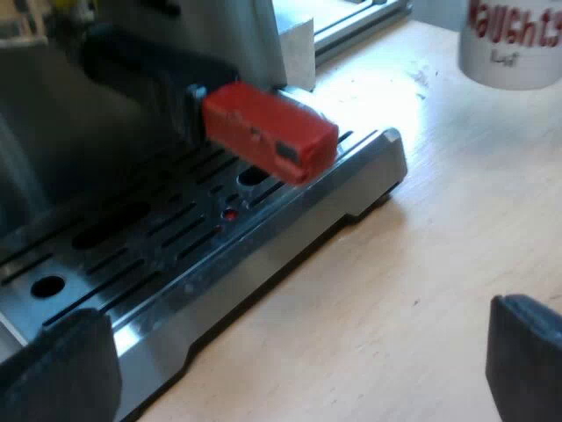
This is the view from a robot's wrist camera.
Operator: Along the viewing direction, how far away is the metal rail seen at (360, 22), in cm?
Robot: Approx. 65.1 cm.
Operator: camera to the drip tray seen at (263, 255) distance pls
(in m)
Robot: Approx. 0.339 m.
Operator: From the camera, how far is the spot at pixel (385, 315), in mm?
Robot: Approx. 350 mm.
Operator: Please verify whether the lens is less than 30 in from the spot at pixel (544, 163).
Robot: Yes.
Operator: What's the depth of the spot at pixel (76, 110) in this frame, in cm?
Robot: Approx. 34.2 cm.
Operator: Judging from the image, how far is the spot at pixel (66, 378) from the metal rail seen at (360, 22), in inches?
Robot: Approx. 24.8 in.
